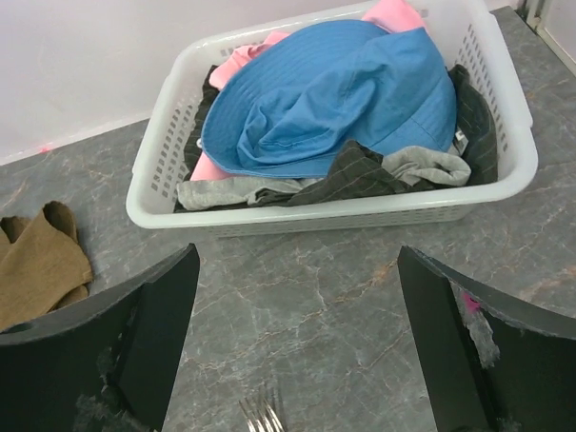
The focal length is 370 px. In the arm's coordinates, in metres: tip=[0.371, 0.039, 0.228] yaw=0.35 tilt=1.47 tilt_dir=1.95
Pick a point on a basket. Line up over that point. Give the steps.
Basket: at (464, 31)
Spot straight below the gripper: (365, 363)
Gap right in the picture ~ 0.143 m
Gap up in the picture ~ 0.297 m
Picture right, in the arm's axes = (cos(yaw), sin(yaw)) = (cos(0.35), sin(0.35)) = (0.939, 0.343)
Picture up, in the arm's axes = (-sin(yaw), cos(yaw)) = (-0.343, 0.939)
Move = gap right * picture right + gap up * picture up = 0.143 * (0.939, 0.343) + 0.297 * (-0.343, 0.939) = (0.032, 0.328) m
Goal = tip + move = (0.371, 0.039) + (0.032, 0.328) = (0.403, 0.367) m
Length of the move = sqrt(0.032**2 + 0.328**2) = 0.330 m
Lined up to begin with (within 0.02 m)? 0.330 >= 0.02, so no
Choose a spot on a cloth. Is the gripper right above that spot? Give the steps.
Cloth: at (339, 80)
Spot straight below the gripper: (365, 363)
Gap right in the picture ~ 0.013 m, after correcting for the viewing angle (in raw pixels, the point is left of the landing spot)
Gap up in the picture ~ 0.210 m
Picture right, in the arm's axes = (cos(yaw), sin(yaw)) = (cos(0.35), sin(0.35)) = (0.939, 0.343)
Picture up, in the arm's axes = (-sin(yaw), cos(yaw)) = (-0.343, 0.939)
Move = gap right * picture right + gap up * picture up = 0.013 * (0.939, 0.343) + 0.210 * (-0.343, 0.939) = (-0.060, 0.202) m
Goal = tip + move = (0.371, 0.039) + (-0.060, 0.202) = (0.311, 0.241) m
Length of the move = sqrt((-0.060)**2 + 0.202**2) = 0.211 m
Lined up (within 0.02 m)? 0.211 >= 0.02, so no
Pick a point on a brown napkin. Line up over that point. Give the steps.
Brown napkin: at (45, 267)
Spot straight below the gripper: (365, 363)
Gap right in the picture ~ -0.375 m
Gap up in the picture ~ 0.123 m
Picture right, in the arm's axes = (cos(yaw), sin(yaw)) = (cos(0.35), sin(0.35)) = (0.939, 0.343)
Picture up, in the arm's axes = (-sin(yaw), cos(yaw)) = (-0.343, 0.939)
Move = gap right * picture right + gap up * picture up = -0.375 * (0.939, 0.343) + 0.123 * (-0.343, 0.939) = (-0.394, -0.013) m
Goal = tip + move = (0.371, 0.039) + (-0.394, -0.013) = (-0.023, 0.026) m
Length of the move = sqrt((-0.394)**2 + (-0.013)**2) = 0.394 m
Lined up to begin with (within 0.02 m)? 0.394 >= 0.02, so no
